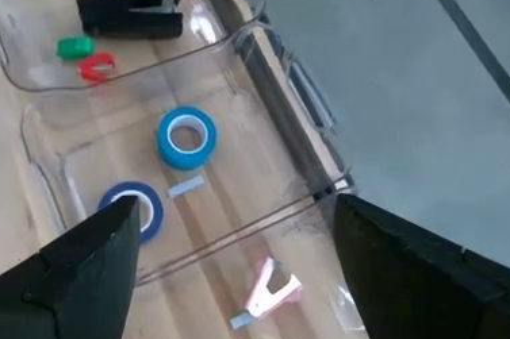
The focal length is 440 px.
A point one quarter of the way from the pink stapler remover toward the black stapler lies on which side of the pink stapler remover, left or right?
left
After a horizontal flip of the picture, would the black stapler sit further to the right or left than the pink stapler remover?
right
